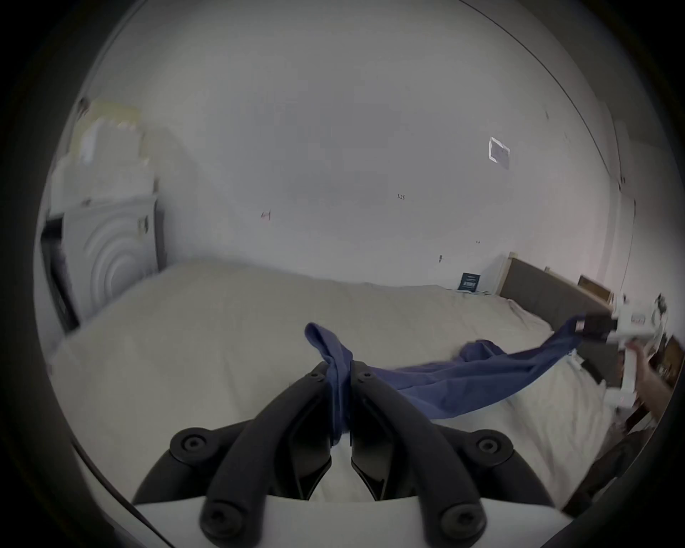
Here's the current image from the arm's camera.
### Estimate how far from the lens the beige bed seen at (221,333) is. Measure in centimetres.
Its depth is about 44.7 centimeters.

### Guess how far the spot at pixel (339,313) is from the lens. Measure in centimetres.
It's 67.8 centimeters away.

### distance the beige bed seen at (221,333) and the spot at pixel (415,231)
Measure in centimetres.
About 100.3 centimeters apart.

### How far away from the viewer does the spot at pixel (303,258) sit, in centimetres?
I'd estimate 101.0 centimeters.

